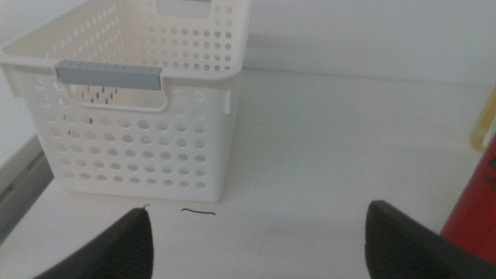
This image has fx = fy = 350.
In this wrist-cam shot, is the yellow bottle at pixel x=484, y=130 on the left or the right side of the fingers?
=> right
In the direction the gripper is pointing, how far off is the yellow bottle at pixel x=484, y=130, in m? Digits only.
=> 0.311
